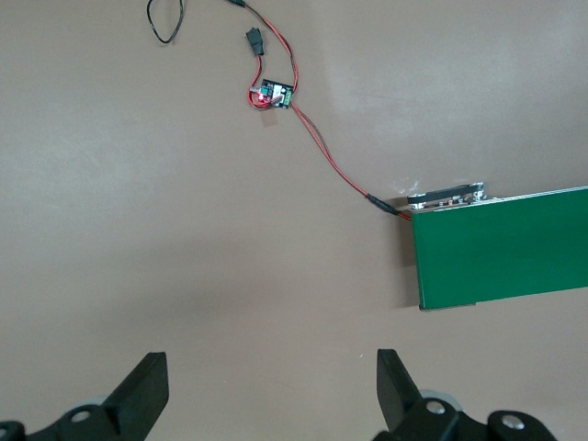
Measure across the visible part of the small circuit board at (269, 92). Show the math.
Physical size ≈ 5.2 cm
Edges: (257, 89), (290, 97)
Size in pixels = √((290 - 257)² + (97 - 89)²) = 34 px
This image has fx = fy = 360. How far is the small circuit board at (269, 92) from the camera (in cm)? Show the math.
Distance = focal length · physical size / size in pixels = 360 · 5.2 / 34 = 55.1 cm
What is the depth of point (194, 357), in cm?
63.5
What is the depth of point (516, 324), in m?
0.61
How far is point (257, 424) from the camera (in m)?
0.66
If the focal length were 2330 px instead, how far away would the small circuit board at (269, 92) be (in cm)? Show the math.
Distance = focal length · physical size / size in pixels = 2330 · 5.2 / 34 = 356.4 cm
